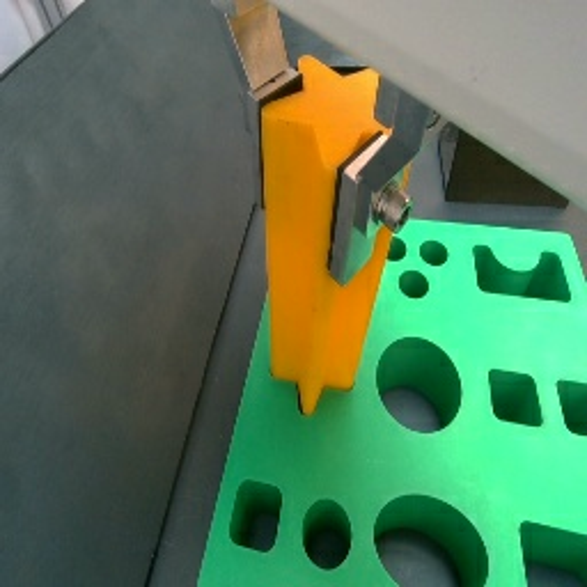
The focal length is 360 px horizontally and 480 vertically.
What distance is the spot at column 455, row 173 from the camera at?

~36.7 centimetres

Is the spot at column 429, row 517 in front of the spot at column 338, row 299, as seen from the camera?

No

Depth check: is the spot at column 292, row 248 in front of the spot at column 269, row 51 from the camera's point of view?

No

